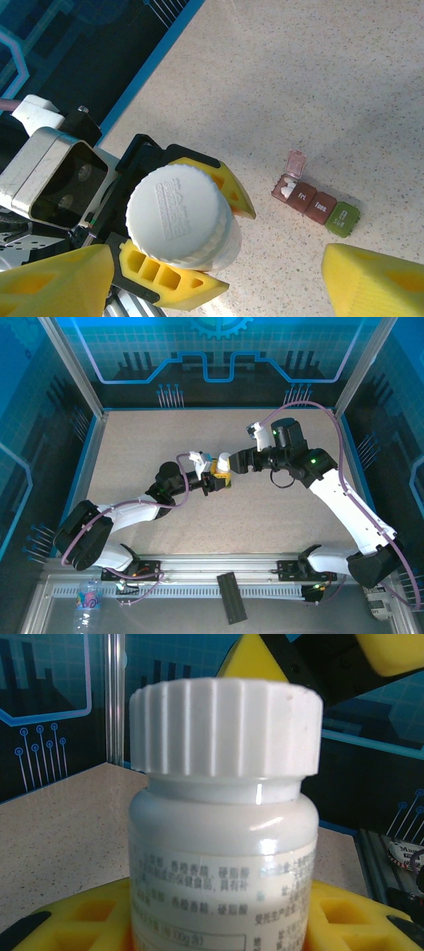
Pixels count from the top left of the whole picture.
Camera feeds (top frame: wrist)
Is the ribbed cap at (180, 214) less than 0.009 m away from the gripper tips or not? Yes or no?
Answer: No.
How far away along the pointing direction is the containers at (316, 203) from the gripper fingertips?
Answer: Approx. 8.5 in.
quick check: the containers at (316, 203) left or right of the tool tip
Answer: Right.
